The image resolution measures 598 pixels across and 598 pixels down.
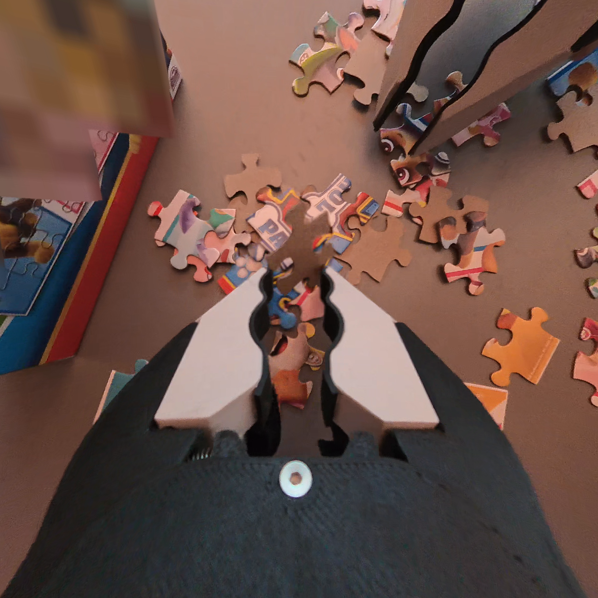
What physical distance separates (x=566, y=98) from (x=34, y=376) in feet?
1.199

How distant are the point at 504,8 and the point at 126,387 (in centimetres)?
28.8

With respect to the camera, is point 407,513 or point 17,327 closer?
point 407,513

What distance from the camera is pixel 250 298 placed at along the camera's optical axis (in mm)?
107

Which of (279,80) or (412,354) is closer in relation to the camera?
(412,354)

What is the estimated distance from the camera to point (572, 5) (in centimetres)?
9.1

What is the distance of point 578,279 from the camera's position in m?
0.165

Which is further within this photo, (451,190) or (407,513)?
(451,190)

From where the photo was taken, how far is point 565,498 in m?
0.163

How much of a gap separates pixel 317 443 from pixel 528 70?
0.666 feet

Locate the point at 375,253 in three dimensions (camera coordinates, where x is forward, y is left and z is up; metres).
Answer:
(0.161, -0.047, 0.028)

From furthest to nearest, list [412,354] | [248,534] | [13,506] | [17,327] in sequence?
[13,506], [17,327], [412,354], [248,534]

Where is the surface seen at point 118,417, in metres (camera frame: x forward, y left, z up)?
(0.064, 0.044, -0.029)

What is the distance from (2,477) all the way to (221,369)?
0.617 feet

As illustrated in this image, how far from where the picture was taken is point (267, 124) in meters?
0.160

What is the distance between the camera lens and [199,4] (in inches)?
6.23

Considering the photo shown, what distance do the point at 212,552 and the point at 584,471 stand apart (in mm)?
236

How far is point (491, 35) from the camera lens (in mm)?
164

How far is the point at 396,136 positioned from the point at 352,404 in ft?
0.539

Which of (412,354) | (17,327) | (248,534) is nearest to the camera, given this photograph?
(248,534)

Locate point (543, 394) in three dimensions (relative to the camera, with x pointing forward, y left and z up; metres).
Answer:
(0.164, -0.152, -0.059)

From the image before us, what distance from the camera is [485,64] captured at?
109mm

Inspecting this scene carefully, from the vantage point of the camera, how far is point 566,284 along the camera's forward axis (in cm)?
16.5
